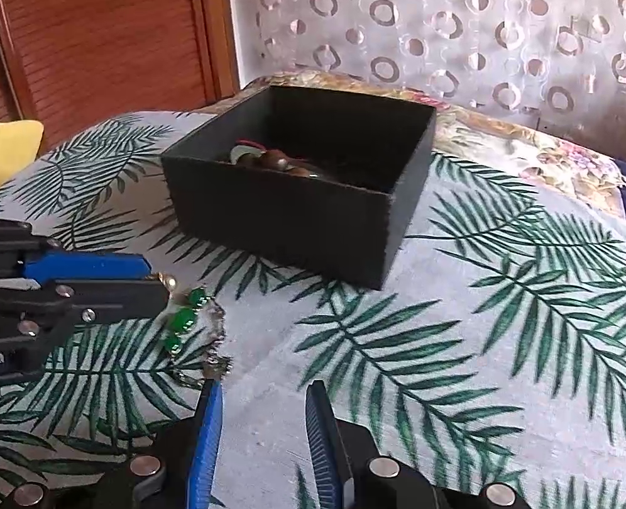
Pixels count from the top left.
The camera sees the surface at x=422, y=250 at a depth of 21 cm.
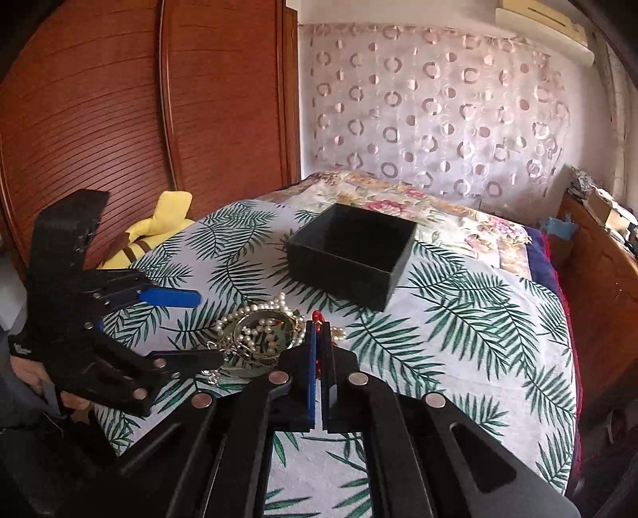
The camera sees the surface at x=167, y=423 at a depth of 5 cm.
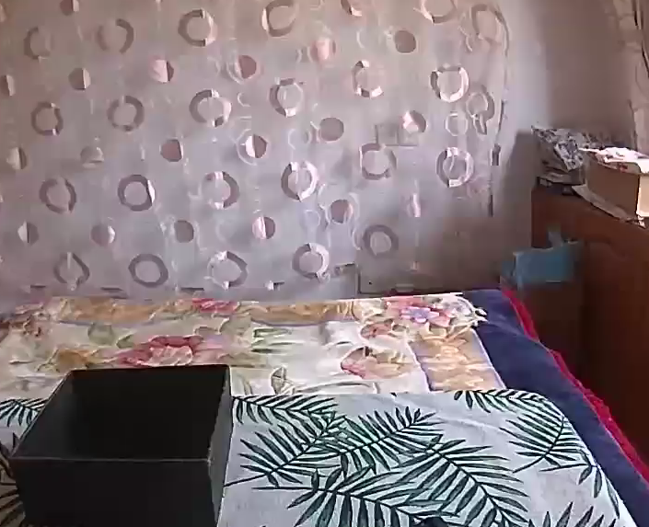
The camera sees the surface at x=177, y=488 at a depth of 30 cm.
